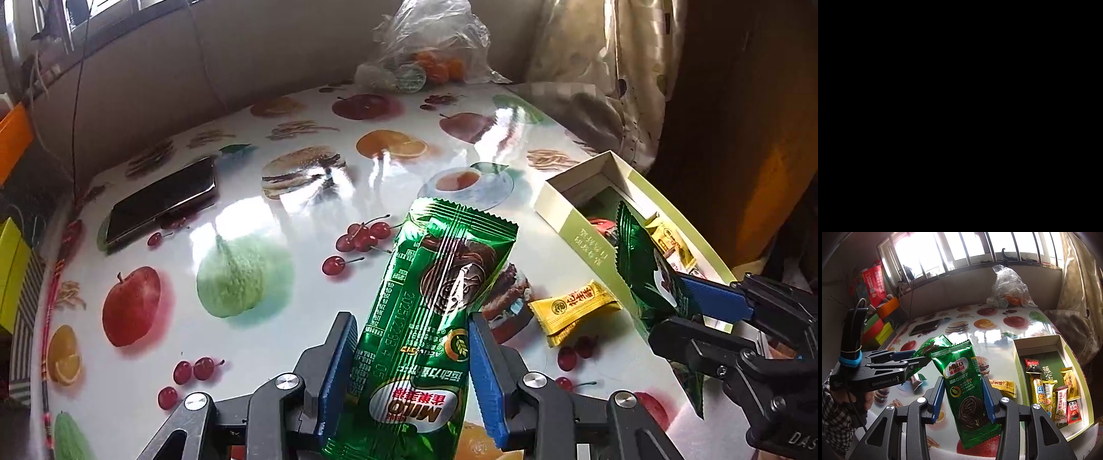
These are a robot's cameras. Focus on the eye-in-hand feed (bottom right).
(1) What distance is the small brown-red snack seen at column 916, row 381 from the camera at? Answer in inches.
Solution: roughly 10 inches
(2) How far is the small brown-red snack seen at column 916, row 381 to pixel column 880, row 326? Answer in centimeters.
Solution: roughly 45 centimeters
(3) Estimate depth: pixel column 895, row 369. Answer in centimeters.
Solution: roughly 12 centimeters
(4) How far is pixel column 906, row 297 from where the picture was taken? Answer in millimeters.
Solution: roughly 596 millimeters
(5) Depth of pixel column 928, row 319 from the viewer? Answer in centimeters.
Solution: roughly 57 centimeters
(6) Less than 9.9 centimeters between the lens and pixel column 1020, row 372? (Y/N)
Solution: N
